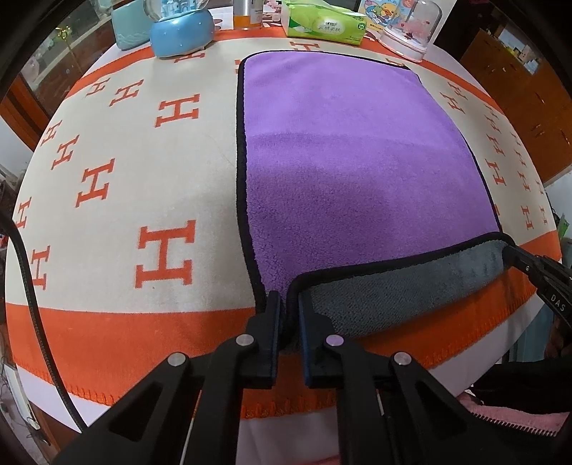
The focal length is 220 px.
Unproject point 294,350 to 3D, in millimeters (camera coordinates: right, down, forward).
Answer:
(6, 59, 112)

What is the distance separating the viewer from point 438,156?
0.187m

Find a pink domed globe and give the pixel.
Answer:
(410,30)

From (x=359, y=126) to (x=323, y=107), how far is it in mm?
39

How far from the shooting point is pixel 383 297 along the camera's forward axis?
134mm

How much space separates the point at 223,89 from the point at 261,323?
0.747ft

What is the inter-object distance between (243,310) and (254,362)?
0.065 m

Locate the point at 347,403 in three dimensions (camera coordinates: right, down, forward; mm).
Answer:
(18, 45, 48)

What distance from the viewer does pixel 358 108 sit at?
0.189 metres

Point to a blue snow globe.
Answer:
(180, 30)

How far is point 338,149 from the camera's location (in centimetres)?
16.9

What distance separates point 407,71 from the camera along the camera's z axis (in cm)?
23.8

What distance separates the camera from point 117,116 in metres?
0.171

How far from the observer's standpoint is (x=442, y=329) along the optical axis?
139mm

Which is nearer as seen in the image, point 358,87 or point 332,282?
point 332,282

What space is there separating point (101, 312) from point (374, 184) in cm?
24.0

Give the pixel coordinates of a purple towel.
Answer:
(350, 161)

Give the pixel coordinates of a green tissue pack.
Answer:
(323,21)

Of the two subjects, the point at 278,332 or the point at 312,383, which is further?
the point at 278,332

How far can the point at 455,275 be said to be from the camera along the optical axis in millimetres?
146

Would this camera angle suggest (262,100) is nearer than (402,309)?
No
